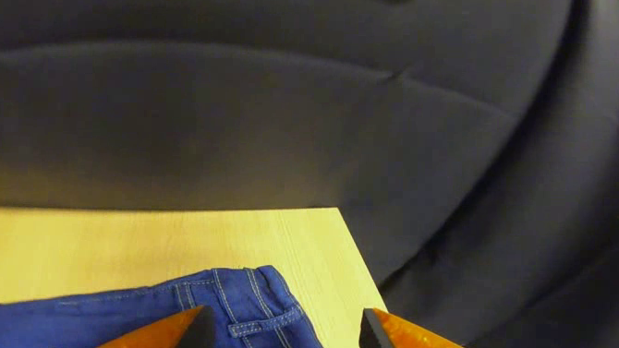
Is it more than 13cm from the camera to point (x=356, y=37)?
yes
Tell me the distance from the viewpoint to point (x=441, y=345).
9.2cm, roughly.
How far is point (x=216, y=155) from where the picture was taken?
25.8cm from the camera.
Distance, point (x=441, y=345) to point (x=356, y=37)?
Approximately 22.2cm.
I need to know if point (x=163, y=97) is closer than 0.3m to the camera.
yes
